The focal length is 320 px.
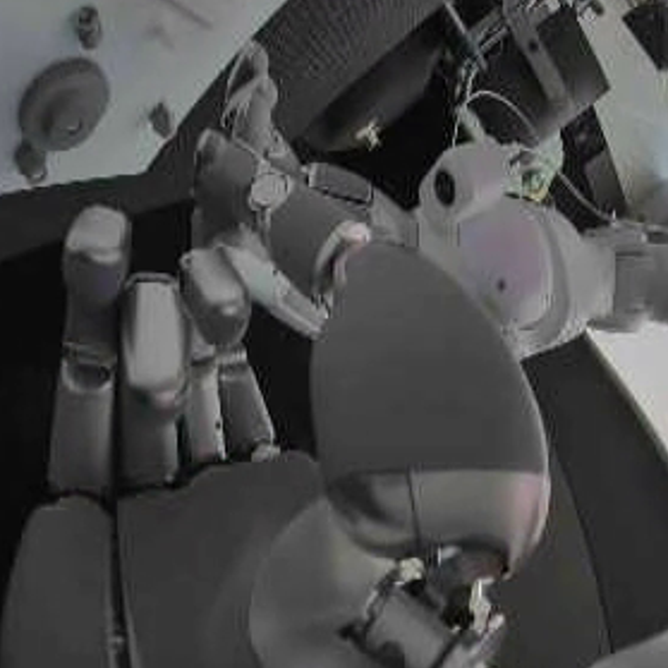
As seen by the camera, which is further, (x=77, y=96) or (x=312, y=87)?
(x=312, y=87)

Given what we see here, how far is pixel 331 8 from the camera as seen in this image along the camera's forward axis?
278 mm

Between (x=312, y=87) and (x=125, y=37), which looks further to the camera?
(x=312, y=87)

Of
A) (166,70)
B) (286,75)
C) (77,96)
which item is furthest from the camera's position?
(286,75)

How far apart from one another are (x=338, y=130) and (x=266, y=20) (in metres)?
1.248

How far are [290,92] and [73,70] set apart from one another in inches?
14.29

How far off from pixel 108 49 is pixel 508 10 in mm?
1250

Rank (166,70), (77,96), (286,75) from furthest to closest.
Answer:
(286,75) > (166,70) > (77,96)

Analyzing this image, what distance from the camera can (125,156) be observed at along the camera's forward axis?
0.244 m

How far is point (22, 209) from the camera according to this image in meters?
0.176

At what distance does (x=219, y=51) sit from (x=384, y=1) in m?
0.267

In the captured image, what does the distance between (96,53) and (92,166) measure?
11.5 centimetres

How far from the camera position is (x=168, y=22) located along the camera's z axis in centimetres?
14.7

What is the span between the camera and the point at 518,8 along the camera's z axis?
789 millimetres

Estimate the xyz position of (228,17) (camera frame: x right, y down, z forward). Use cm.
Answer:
(-7.5, -19.2, 18.5)

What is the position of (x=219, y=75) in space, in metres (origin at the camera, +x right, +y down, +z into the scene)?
(-0.105, -0.197, 0.250)

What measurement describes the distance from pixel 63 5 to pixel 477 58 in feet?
3.861

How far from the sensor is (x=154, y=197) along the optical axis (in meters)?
0.386

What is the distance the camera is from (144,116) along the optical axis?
215mm

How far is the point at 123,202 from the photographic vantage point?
32.3 centimetres

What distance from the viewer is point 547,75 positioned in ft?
2.733

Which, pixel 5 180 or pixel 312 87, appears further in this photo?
pixel 312 87

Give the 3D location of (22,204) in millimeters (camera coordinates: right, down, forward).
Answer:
(-254, -76, 173)
